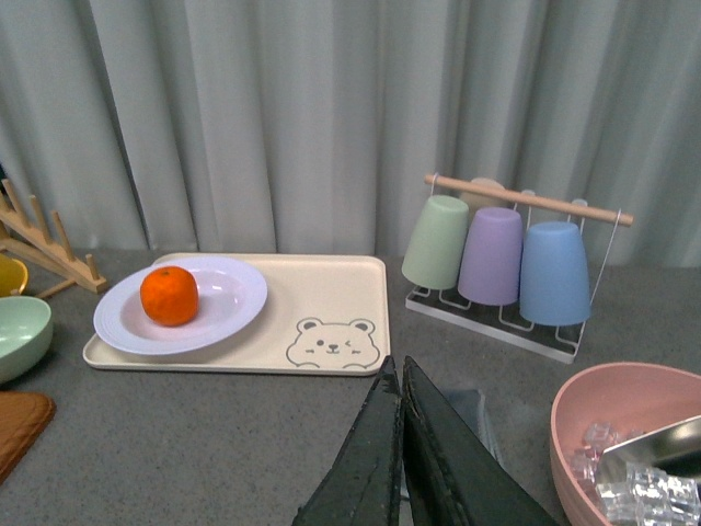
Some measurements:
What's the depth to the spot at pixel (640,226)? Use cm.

73.0

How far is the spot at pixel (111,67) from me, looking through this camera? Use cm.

61.3

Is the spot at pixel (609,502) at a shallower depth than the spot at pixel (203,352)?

Yes.

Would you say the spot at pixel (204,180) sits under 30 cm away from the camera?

No.

